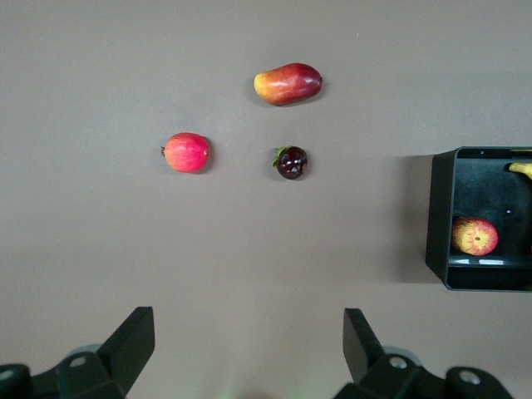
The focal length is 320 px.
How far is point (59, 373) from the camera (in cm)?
9.9
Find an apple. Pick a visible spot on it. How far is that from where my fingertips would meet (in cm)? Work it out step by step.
Where the fingertips would meet: pixel (248, 324), depth ≈ 16.4 cm
Apple: pixel (474, 235), depth ≈ 56.3 cm
Forward = object depth - fingertip depth = 56.3 - 16.4 = 39.9 cm
Right of the fingertips ≈ 37.2 cm
Down from the fingertips ≈ -0.5 cm
Total distance = √(forward² + right² + down²) = √(39.9² + 37.2² + (-0.5)²) = 54.6 cm
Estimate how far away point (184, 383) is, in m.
0.707
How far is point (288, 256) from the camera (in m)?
0.658
